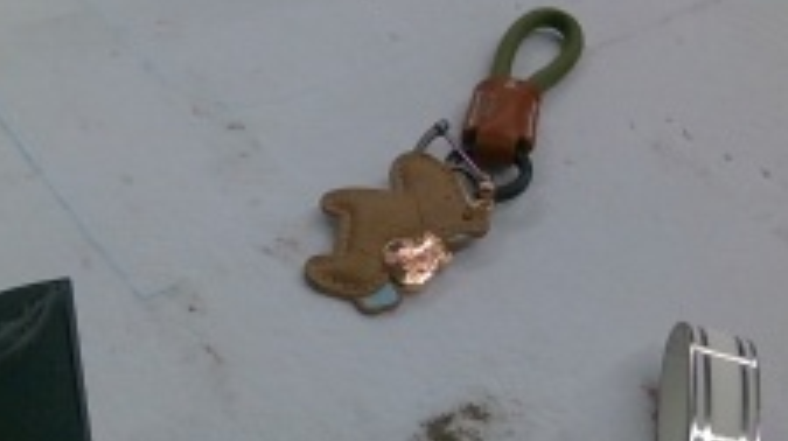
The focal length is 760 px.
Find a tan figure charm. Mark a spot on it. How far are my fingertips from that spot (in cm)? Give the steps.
Where the fingertips would meet: pixel (436, 319), depth ≈ 11.4 cm
Tan figure charm: pixel (404, 225), depth ≈ 21.5 cm
Ahead = object depth − fingertip depth = 21.5 − 11.4 = 10.1 cm
Right of the fingertips ≈ 0.0 cm
Down from the fingertips ≈ -2.0 cm
Distance = √(ahead² + right² + down²) = √(10.1² + 0.0² + (-2.0)²) = 10.3 cm
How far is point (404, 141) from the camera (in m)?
0.25
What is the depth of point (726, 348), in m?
0.18
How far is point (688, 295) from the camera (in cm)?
22.4
